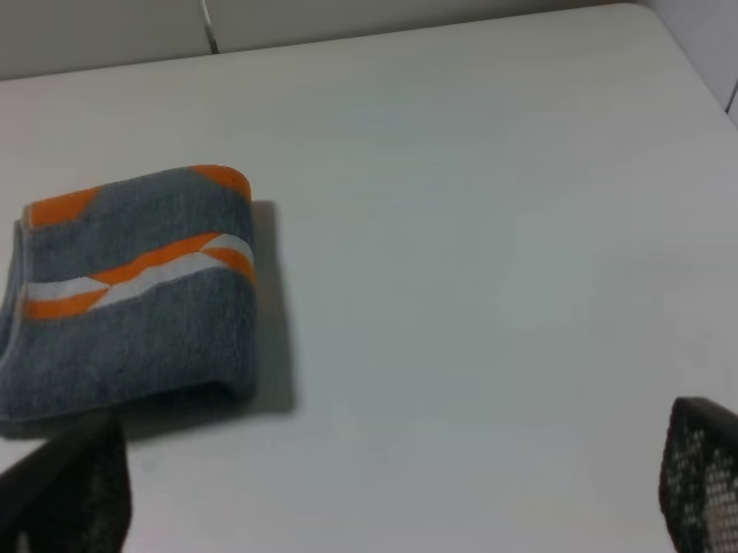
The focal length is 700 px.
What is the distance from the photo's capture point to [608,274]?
0.458 m

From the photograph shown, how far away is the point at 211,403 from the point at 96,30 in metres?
0.352

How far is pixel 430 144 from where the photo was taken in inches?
21.22

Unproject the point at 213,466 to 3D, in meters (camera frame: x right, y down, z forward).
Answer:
(-0.088, 0.104, 0.391)

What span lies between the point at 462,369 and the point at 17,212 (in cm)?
33.9

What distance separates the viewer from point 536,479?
377 mm

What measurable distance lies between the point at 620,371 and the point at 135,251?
0.308m

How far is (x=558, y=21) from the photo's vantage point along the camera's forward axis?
0.626m

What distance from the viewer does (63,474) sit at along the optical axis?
102 mm

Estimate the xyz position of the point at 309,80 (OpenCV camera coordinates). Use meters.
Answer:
(-0.053, -0.167, 0.594)

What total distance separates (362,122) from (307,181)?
0.248 ft

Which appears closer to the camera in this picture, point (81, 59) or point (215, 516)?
point (215, 516)

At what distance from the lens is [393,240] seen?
48.3cm

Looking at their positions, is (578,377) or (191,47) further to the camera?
(191,47)

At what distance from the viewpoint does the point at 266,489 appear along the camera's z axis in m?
0.382

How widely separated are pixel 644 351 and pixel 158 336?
11.24 inches

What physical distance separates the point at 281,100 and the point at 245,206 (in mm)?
141

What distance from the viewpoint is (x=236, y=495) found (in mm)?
380

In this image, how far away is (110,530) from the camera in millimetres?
116

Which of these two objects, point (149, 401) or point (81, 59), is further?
point (81, 59)

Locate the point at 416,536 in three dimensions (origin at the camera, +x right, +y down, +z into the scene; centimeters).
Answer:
(2.3, 13.3, 36.2)
